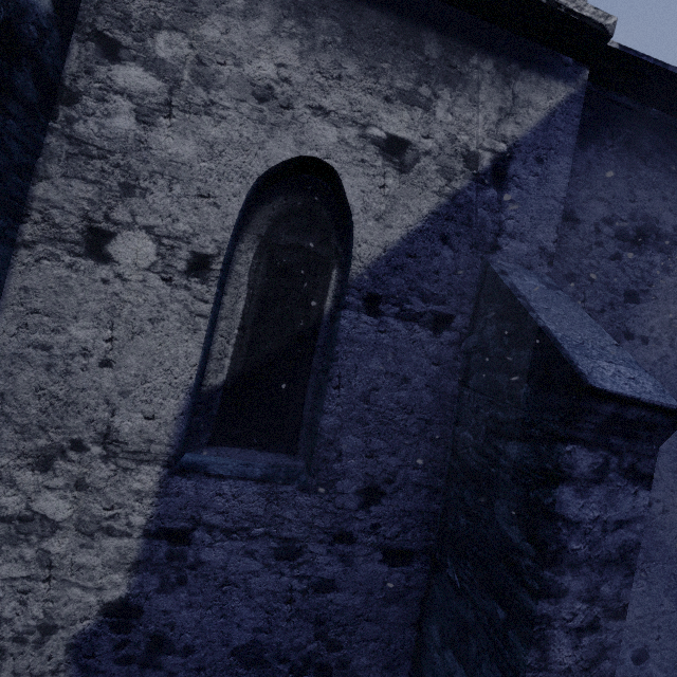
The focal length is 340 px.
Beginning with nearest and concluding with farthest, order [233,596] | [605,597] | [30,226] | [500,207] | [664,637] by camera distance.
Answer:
1. [605,597]
2. [30,226]
3. [233,596]
4. [500,207]
5. [664,637]

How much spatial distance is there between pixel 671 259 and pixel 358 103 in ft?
13.2

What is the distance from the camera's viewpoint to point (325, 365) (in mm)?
3170

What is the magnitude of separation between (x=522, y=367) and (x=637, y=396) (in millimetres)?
606

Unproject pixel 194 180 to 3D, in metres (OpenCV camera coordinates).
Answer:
(-1.14, -1.25, 2.67)

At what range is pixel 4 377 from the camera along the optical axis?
2.43 m

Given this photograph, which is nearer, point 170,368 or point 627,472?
point 627,472

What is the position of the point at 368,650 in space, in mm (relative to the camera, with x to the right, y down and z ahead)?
(257, 2658, 2889)

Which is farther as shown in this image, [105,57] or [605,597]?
[105,57]

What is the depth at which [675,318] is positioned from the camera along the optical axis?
396 cm

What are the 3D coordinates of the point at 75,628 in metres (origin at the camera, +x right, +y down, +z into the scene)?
(-1.93, 2.14, 2.49)

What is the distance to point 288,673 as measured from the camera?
2.77m

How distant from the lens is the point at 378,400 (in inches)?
115

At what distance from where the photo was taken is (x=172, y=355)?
2.63 m

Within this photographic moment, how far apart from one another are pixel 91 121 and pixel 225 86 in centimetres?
104

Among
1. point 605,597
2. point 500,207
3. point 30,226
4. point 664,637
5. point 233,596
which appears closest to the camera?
point 605,597

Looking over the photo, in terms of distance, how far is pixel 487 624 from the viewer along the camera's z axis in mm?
2227

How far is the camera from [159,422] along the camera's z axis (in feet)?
8.55

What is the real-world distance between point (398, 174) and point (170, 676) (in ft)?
14.6

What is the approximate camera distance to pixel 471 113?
311cm

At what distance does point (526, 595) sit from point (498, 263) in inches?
96.3

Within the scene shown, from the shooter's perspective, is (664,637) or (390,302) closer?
(390,302)

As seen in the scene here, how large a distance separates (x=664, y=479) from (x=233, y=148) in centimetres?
574
